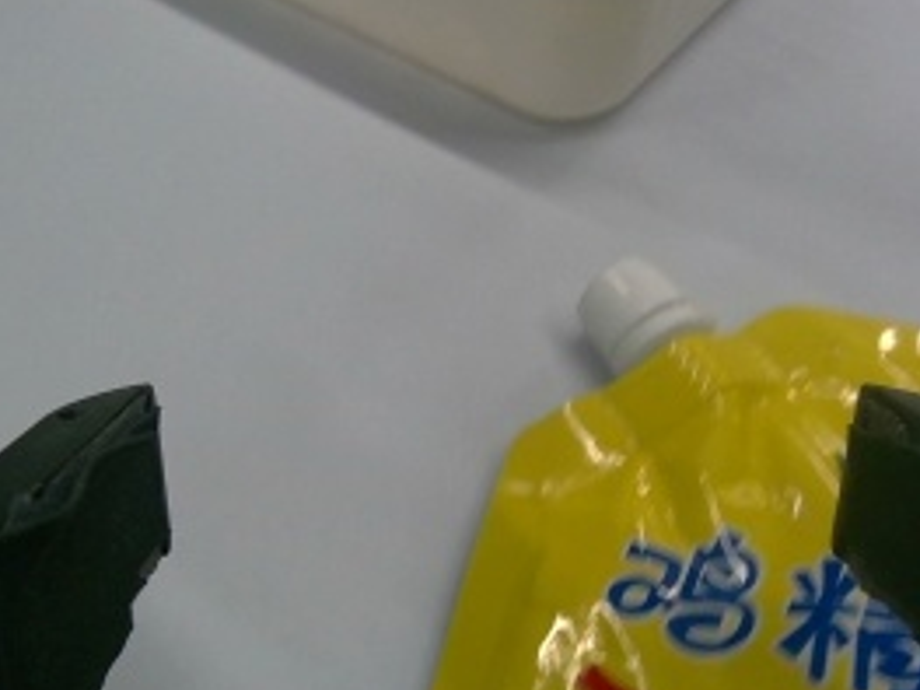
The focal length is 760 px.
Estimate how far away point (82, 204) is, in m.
0.206
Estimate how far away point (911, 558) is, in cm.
7.8
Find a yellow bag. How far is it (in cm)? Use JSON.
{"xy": [676, 660], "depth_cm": 11.6}
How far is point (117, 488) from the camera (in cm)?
8.0
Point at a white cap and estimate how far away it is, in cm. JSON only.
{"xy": [638, 313], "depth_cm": 15.4}
